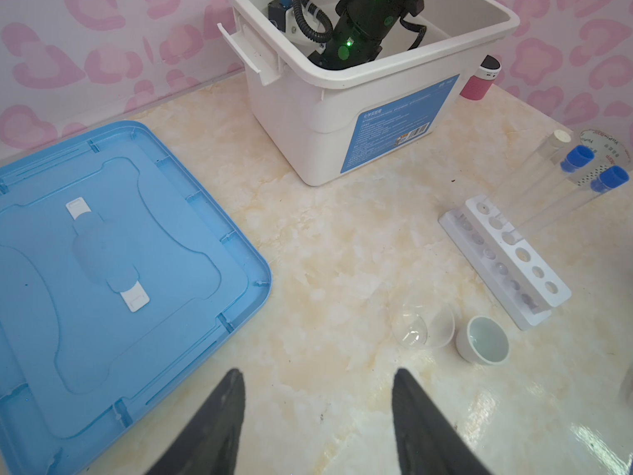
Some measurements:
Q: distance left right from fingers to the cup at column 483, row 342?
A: Right 18.1 centimetres.
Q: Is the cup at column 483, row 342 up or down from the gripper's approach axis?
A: Down.
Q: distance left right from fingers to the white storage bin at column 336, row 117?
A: Right 2.5 centimetres.
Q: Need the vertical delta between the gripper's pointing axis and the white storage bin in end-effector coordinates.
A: Up 4.9 centimetres.
